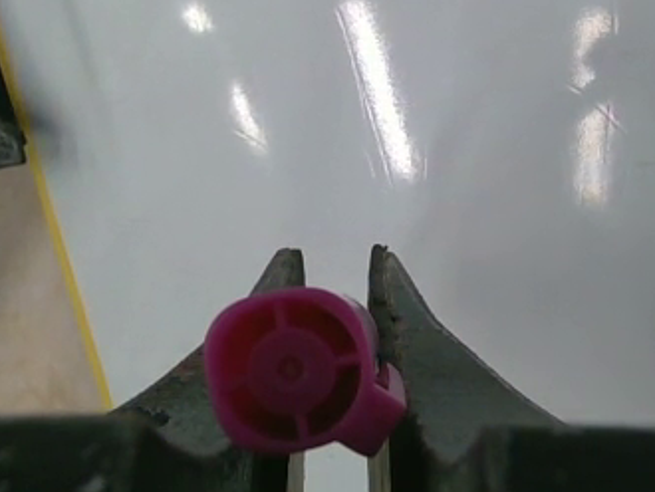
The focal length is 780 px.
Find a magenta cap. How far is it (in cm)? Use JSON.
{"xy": [294, 377], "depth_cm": 7.4}
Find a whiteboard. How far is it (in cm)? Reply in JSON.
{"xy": [590, 44], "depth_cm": 21.3}
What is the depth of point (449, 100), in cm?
24.1
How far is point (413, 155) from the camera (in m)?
0.253
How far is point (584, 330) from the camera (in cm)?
24.2
